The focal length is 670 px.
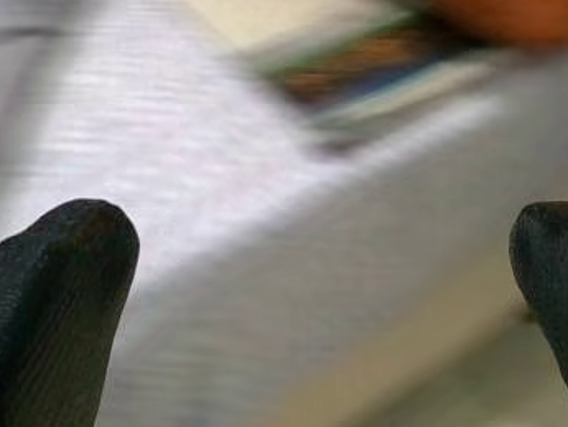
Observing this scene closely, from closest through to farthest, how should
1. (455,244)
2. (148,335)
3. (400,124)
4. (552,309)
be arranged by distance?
(552,309)
(148,335)
(400,124)
(455,244)

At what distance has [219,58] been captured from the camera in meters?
0.539

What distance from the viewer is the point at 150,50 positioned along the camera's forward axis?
559 mm

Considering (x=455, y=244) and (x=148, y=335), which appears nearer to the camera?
(x=148, y=335)

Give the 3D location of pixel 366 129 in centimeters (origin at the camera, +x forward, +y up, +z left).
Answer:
(48.0, 6.1, -6.0)

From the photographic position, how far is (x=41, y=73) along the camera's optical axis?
53.4 cm

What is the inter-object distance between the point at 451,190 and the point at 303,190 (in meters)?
0.151

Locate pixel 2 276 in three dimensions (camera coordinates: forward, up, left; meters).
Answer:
(0.072, -0.007, 0.031)

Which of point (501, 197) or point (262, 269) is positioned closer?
point (262, 269)

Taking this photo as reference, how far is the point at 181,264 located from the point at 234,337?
0.080 meters

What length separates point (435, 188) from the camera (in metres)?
0.525

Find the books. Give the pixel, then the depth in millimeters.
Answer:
(376, 66), 513 millimeters

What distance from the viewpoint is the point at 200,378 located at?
46.7 centimetres

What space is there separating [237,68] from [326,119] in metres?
0.099

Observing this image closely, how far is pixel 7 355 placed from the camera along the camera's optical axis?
63 mm

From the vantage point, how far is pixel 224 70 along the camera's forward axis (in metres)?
0.528

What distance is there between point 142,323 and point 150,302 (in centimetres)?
1.4

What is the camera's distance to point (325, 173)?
461 millimetres
